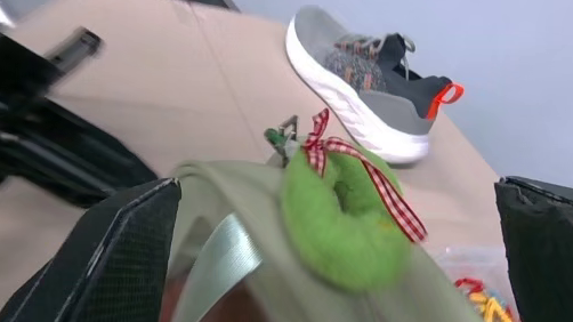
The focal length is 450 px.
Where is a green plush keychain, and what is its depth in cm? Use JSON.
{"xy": [344, 218], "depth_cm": 17.4}
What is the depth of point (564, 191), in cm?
8.5
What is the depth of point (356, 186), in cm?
19.1
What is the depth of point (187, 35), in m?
0.53
